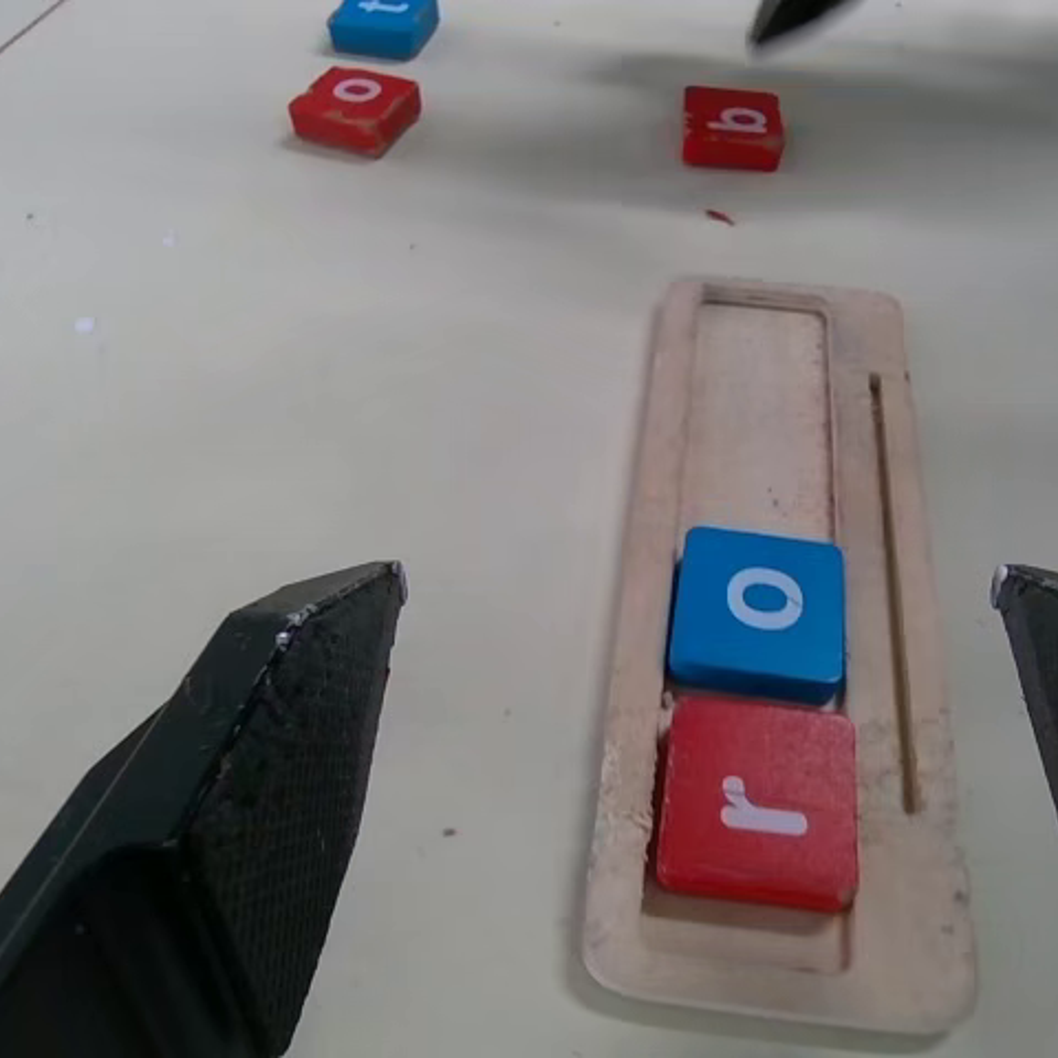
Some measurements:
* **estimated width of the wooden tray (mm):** 61
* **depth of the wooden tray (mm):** 203
